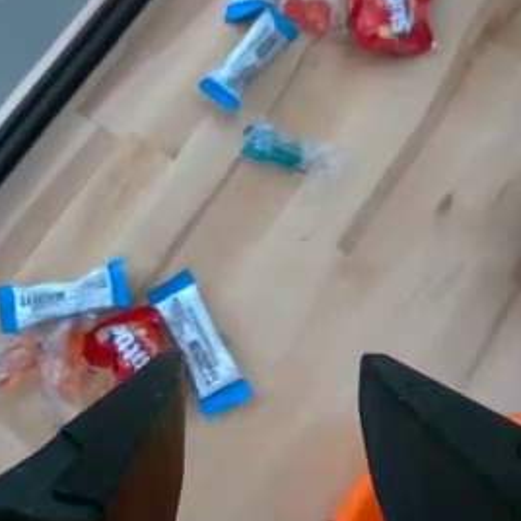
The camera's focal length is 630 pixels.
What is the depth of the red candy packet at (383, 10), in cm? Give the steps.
Real span ≈ 5.9 cm
Opposite edges: (348, 10), (428, 10)
Span in the image = 428 - 348 = 80 px
Distance = focal length × real span / span in the image = 630 × 5.9 / 80 = 46.5 cm
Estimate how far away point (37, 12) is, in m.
1.483
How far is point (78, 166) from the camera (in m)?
0.468
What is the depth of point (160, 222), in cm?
45.2
